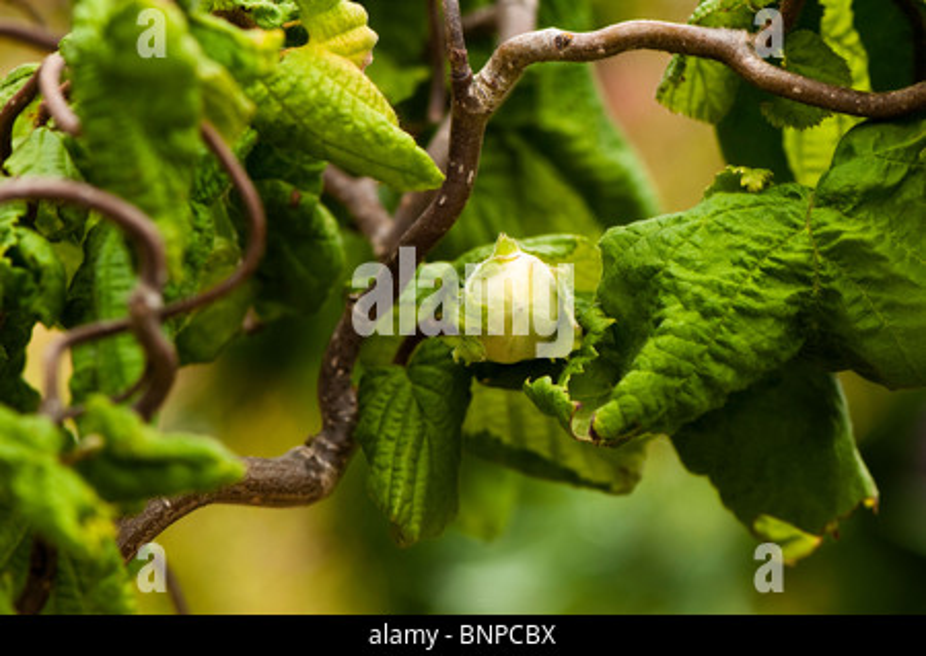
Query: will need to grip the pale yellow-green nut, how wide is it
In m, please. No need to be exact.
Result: 0.02 m
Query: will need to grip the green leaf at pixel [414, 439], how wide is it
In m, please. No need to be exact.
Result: 0.02 m
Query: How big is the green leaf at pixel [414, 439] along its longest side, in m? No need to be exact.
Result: 0.03 m
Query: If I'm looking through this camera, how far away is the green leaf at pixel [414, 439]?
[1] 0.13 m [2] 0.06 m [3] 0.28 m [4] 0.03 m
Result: 3
